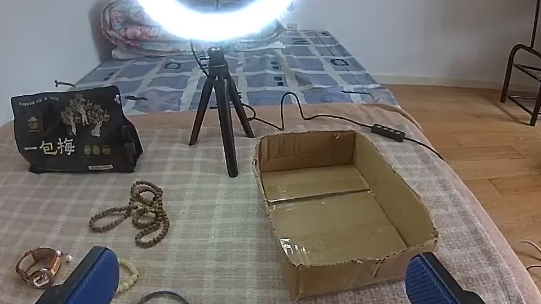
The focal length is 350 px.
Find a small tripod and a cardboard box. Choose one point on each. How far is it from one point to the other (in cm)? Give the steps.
Small tripod: pixel (220, 81), depth ≈ 54.4 cm
Cardboard box: pixel (348, 223), depth ≈ 43.3 cm
Gap in the image plane ≈ 27.1 cm
Depth gap = 54.4 − 43.3 = 11.1 cm
Straight-line distance = √(gap in the image plane² + depth gap²) = √(27.1² + 11.1²) = 29.3 cm
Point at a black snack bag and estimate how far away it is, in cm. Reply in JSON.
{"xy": [82, 129], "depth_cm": 53.5}
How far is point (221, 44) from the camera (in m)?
0.528
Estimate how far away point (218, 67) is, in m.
0.535
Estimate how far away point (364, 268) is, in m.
0.310
